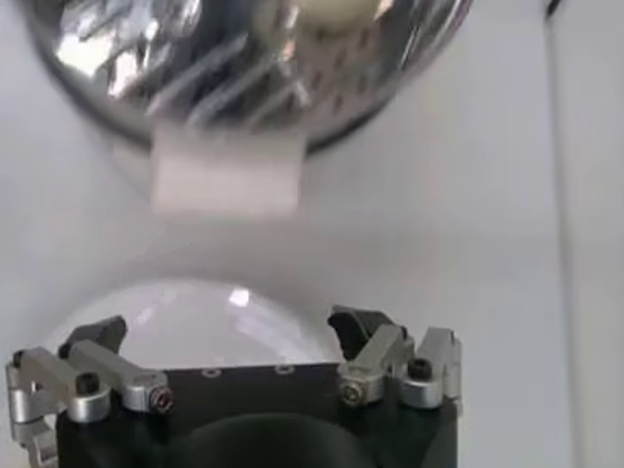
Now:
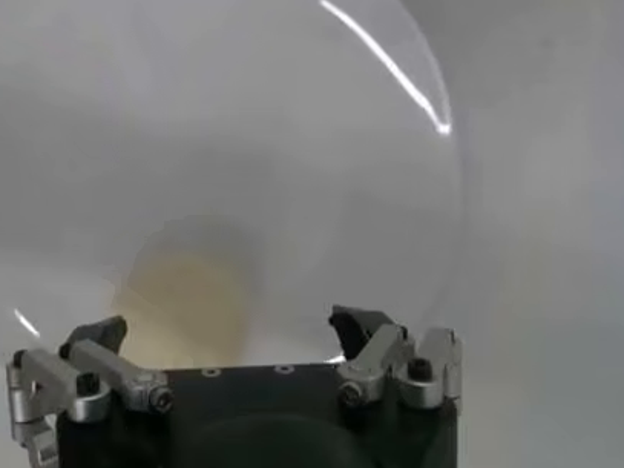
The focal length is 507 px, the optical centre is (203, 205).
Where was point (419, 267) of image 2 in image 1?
out of view
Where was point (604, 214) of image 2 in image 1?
[471, 419]
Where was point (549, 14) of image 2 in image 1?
[400, 280]
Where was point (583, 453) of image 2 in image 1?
out of view
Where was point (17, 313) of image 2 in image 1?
out of view
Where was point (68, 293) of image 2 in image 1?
out of view
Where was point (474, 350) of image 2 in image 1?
out of view
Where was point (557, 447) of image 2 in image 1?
out of view
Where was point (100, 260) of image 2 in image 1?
out of view
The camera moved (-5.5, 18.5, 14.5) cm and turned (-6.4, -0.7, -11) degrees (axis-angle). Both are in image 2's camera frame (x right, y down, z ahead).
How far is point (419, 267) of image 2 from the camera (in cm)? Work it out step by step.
Same point in image 1: out of view, so can't triangulate
Estimated depth ≈ 31.9 cm
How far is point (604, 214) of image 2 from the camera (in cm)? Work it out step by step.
Same point in image 1: (471, 419)
Lens distortion: too large to triangulate
Estimated depth ≈ 34.1 cm
